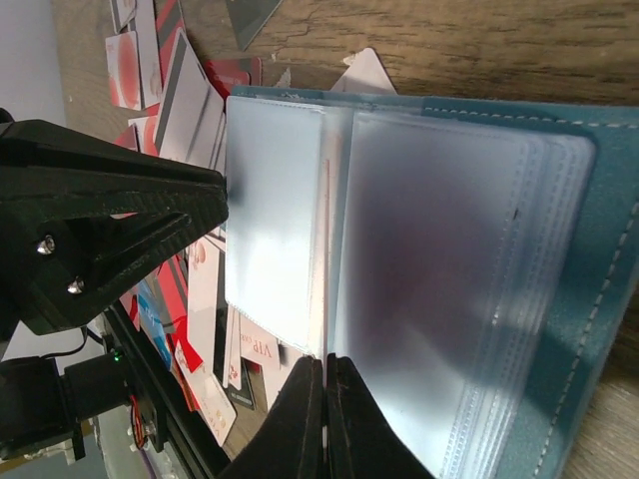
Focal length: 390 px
Query: Is the spot at pixel (261,25) less than 2.8 inches away from where the picture was taken? True or false?
Result: False.
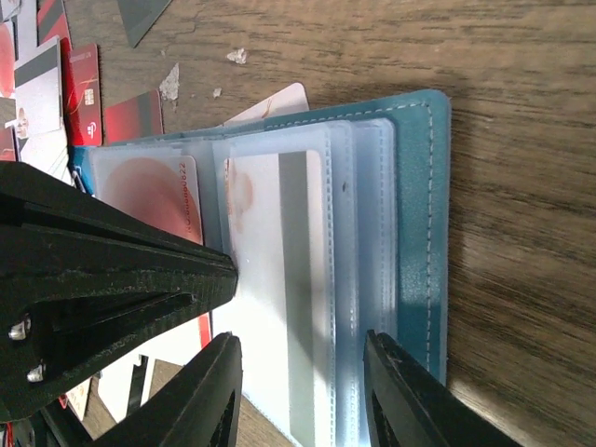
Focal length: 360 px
Query: Is the spot at pixel (418,218) less than 2 inches away from where the picture was taken? True or false?
Result: False.
